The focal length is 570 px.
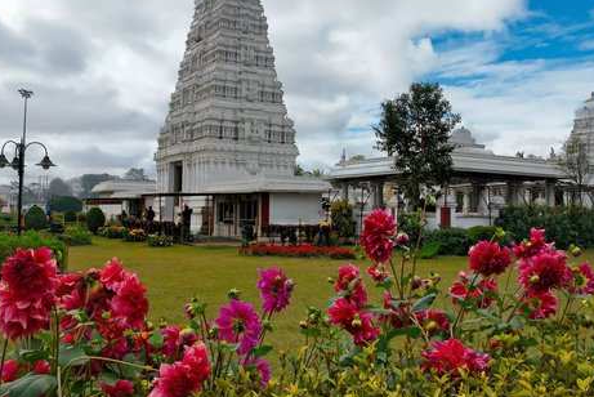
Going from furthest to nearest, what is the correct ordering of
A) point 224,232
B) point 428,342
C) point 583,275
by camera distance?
point 224,232, point 583,275, point 428,342

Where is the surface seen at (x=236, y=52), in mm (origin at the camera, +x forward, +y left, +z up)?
(30642, 3274, 7903)

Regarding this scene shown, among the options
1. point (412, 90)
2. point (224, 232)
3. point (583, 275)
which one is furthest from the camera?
point (224, 232)

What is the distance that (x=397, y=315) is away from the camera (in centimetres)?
300

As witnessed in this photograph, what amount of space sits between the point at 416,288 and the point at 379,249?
1.14 ft

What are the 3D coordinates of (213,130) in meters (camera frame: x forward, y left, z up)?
(29.74, 4.38, 3.54)

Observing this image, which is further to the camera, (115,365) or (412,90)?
(412,90)

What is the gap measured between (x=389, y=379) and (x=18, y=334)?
1541 millimetres

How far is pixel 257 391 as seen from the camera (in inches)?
92.9

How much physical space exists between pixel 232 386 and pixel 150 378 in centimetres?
37

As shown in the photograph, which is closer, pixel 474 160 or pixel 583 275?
pixel 583 275

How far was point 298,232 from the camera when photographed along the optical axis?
22.0m

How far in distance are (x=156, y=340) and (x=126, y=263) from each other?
13.4m

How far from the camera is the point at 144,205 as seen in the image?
3670 centimetres

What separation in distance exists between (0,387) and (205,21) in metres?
32.6

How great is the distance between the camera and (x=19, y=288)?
1740mm

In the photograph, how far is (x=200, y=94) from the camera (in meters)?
31.2

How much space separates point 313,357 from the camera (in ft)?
9.56

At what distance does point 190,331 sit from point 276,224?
2036 centimetres

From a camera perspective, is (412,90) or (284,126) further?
(284,126)

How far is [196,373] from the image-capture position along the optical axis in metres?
1.91

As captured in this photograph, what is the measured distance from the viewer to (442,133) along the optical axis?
1889 cm

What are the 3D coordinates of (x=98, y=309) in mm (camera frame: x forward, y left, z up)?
(2181, 755, -423)
